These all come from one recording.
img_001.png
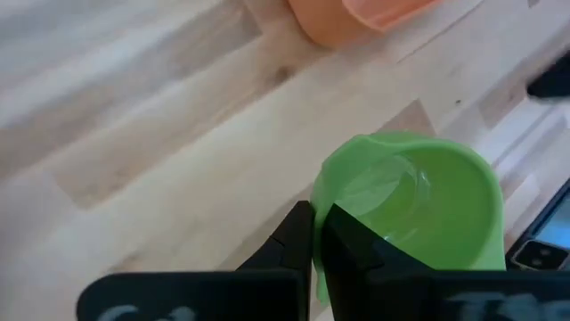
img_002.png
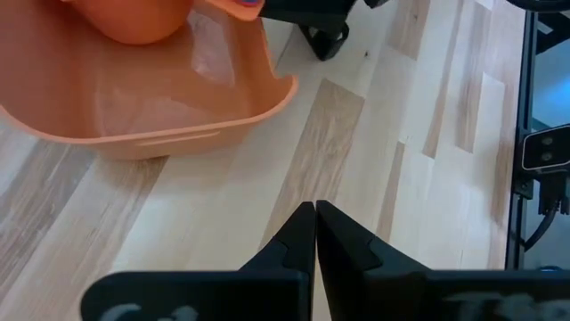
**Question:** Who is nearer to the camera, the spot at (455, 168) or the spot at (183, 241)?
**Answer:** the spot at (183, 241)

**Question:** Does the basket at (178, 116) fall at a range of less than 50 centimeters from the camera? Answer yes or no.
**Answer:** yes

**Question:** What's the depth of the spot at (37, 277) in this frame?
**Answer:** about 17.0 centimeters

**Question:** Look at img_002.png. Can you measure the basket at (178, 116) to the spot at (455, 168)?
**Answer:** about 27.2 centimeters

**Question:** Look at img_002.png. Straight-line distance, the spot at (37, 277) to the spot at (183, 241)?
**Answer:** about 8.4 centimeters

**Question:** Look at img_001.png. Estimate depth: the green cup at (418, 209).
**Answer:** about 12.9 centimeters

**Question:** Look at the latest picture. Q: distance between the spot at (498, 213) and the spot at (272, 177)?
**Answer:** about 24.6 centimeters

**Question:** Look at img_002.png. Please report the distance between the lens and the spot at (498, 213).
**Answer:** about 30.0 centimeters

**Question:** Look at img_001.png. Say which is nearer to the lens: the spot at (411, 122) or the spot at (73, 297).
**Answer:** the spot at (73, 297)

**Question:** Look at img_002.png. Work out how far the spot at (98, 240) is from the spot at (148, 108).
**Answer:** about 9.7 centimeters

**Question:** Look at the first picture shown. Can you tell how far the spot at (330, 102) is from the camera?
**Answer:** about 27.2 centimeters

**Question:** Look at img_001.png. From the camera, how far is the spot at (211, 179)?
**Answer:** about 23.1 centimeters

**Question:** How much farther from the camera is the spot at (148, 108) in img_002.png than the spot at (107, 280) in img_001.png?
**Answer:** 17.8 centimeters

